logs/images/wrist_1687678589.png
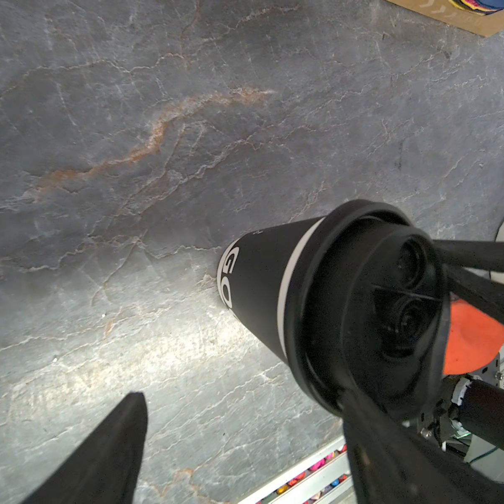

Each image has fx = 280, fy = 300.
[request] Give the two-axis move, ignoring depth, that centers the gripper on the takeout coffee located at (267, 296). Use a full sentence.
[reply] Aiming the tool tip at the takeout coffee located at (267, 296) without moving forward requires 14 mm to the right and 13 mm up.
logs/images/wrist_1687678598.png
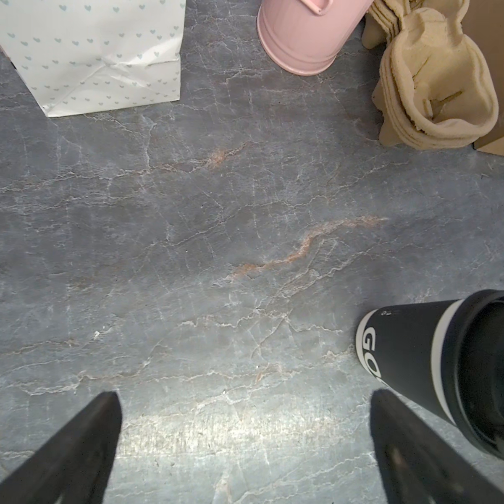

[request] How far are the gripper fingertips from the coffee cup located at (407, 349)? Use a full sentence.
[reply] The coffee cup located at (407, 349) lies roughly 151 mm from the fingertips.
